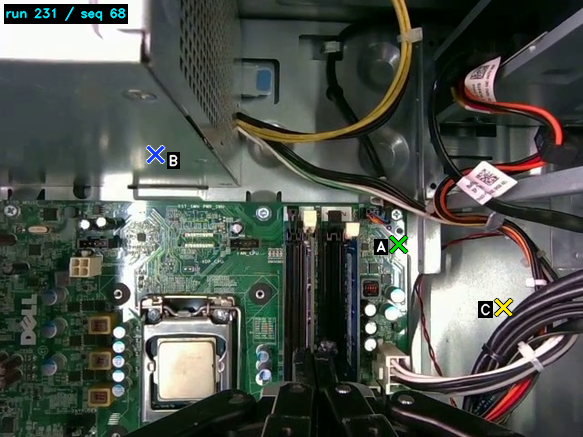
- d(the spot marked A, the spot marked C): 83 mm
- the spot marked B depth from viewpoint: 120 mm
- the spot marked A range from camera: 200 mm
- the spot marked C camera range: 219 mm
